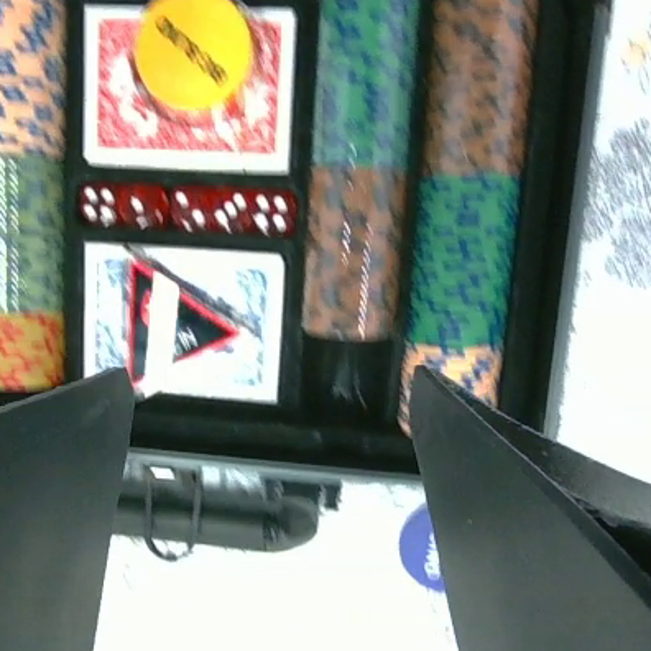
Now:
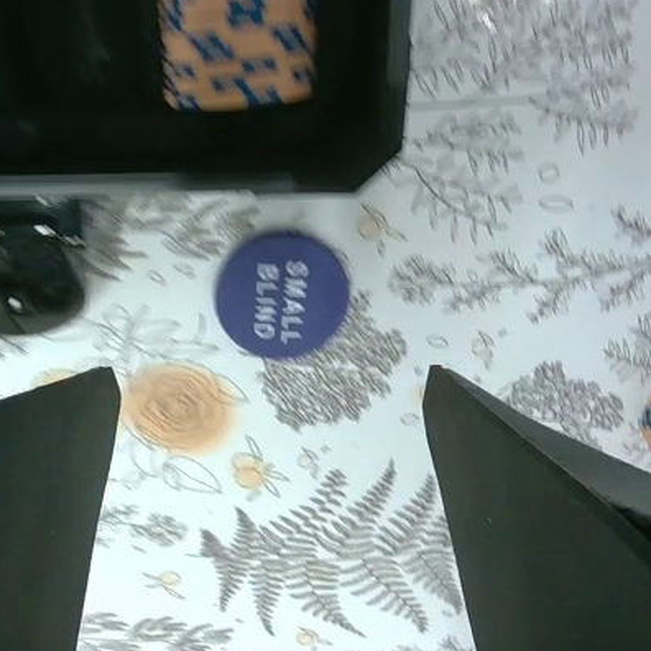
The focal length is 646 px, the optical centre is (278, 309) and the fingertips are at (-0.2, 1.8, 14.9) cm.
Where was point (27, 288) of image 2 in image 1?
[280, 523]
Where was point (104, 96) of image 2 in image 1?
[358, 418]
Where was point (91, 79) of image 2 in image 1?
[350, 407]
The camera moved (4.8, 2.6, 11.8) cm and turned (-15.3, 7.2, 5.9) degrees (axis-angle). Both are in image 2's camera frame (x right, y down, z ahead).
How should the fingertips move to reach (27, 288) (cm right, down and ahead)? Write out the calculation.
Match in image 1: (280, 523)
Lens distortion: small
With the camera's turn undone = (280, 523) rotated by (15.3, -7.2, -5.9) degrees = (212, 347)
Parallax in x = 212 - 27 = 185 px
Pixels from centre = 212 - 278 = -66 px
Depth = (focal length × move right - pixels from centre × move ahead) / parallax = (646 × 4.8 - (-66) × 11.8) / 185 = (3100.8 - (-778.8)) / 185 = 3879.6 / 185 = 21.0 cm
Right of the camera = (x - centre x) × depth / focal length = (27 - 278) × 21.0 / 646 = -8.2 cm
Down from the camera = (y - centre y) × depth / focal length = (288 - 309) × 21.0 / 646 = -0.7 cm
Offset = (right, down, depth) - fingertips = (-8.2, -0.7, 21.0) - (-0.2, 1.8, 14.9) = (-8.0, -2.5, 6.1) cm
If I closed now, would that point be between the fingertips? no
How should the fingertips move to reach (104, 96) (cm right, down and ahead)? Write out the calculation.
Match in image 1: (358, 418)
Lens distortion: small
With the camera's turn undone = (358, 418) rotated by (15.3, -7.2, -5.9) degrees = (278, 240)
Parallax in x = 278 - 104 = 174 px
Pixels from centre = 278 - 278 = 0 px
Depth = (focal length × move right - pixels from centre × move ahead) / parallax = (646 × 4.8 - 0 × 11.8) / 174 = (3100.8 - 0) / 174 = 3100.8 / 174 = 17.8 cm
Right of the camera = (x - centre x) × depth / focal length = (104 - 278) × 17.8 / 646 = -4.8 cm
Down from the camera = (y - centre y) × depth / focal length = (96 - 309) × 17.8 / 646 = -5.9 cm
Offset = (right, down, depth) - fingertips = (-4.8, -5.9, 17.8) - (-0.2, 1.8, 14.9) = (-4.6, -7.7, 2.9) cm
If I closed now, would that point be between the fingertips? no
